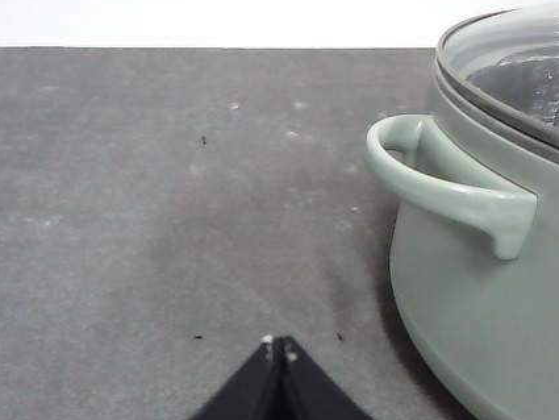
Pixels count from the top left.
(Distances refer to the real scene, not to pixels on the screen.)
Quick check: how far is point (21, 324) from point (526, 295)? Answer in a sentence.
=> A straight line from point (21, 324) to point (526, 295) would be 24.2 cm long.
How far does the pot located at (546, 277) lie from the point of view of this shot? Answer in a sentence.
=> Measured from the camera, the pot located at (546, 277) is 19.2 cm away.
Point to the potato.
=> I can't find the potato in this picture.
